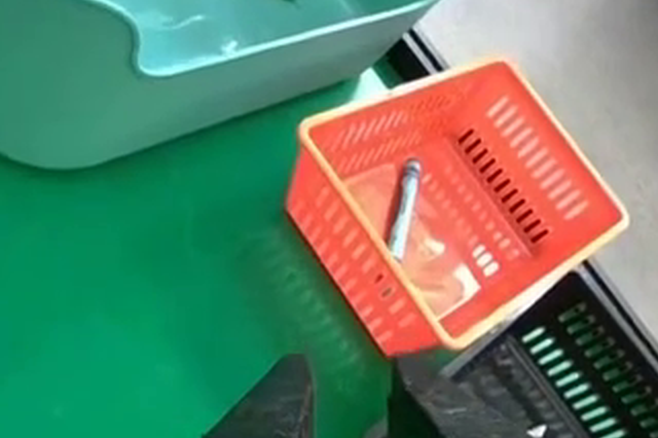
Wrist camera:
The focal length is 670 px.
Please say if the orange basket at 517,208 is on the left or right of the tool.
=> right
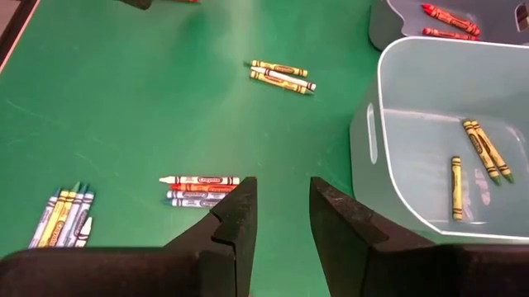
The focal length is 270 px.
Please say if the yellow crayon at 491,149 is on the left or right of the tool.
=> right
